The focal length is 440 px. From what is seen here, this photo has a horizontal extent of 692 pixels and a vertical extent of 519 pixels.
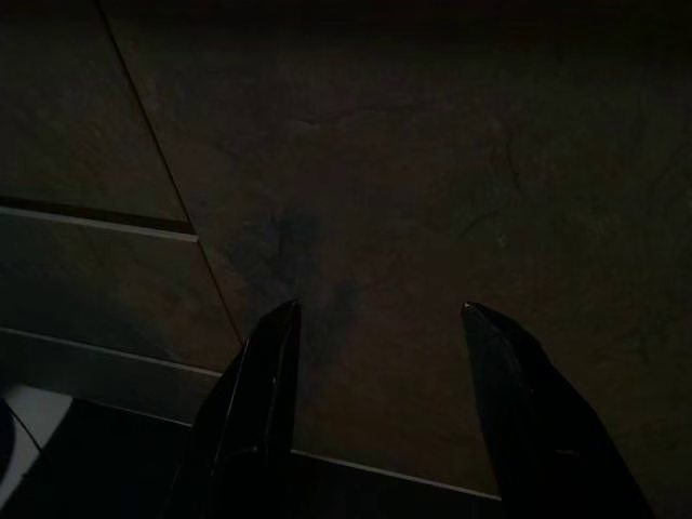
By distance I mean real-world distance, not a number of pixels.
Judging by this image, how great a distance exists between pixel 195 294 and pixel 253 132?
19.0cm

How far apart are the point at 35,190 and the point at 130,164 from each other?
10.6 cm

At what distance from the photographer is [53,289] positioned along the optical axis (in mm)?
435

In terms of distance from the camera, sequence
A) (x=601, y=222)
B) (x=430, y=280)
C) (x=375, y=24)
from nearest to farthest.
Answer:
(x=375, y=24)
(x=601, y=222)
(x=430, y=280)

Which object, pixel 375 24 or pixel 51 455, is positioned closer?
pixel 375 24

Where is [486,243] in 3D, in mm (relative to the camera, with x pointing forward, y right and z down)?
(254, 84, -5)

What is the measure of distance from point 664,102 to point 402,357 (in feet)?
0.839

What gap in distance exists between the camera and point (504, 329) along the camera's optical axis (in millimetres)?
93

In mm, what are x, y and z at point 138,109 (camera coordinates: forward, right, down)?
(246, -116, -81)

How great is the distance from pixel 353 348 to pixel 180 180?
0.199m

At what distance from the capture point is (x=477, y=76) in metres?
0.186

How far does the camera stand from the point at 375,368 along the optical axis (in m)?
0.390

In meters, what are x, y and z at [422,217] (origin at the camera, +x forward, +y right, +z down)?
(0.251, 0.046, -0.020)

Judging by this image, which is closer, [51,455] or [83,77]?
[83,77]

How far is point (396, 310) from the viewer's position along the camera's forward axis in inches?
12.65

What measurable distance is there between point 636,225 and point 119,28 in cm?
27.8

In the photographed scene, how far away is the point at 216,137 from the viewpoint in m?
0.246

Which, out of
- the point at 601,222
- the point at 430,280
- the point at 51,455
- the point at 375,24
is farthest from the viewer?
the point at 51,455

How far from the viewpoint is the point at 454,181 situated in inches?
8.98

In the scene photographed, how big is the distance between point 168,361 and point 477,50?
18.27 inches

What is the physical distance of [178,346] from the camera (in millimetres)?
459

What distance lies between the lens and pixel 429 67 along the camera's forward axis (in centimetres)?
18.8
